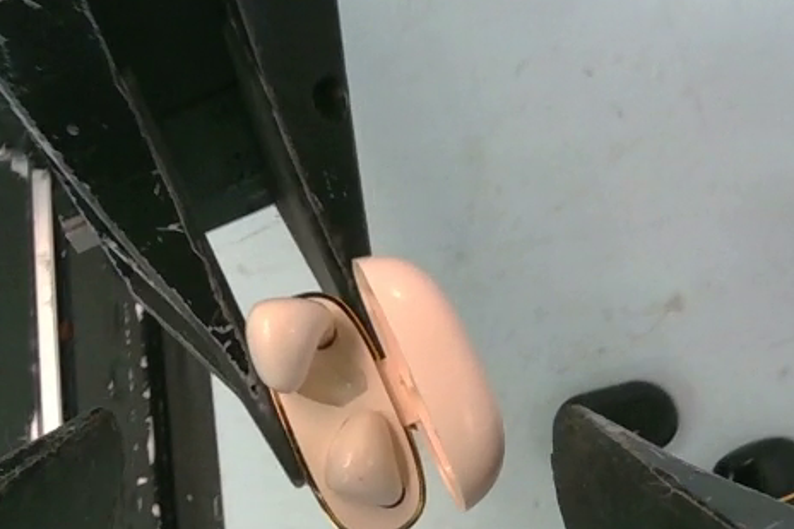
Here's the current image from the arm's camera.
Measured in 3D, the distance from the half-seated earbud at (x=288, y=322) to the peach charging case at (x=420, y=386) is 3 centimeters.
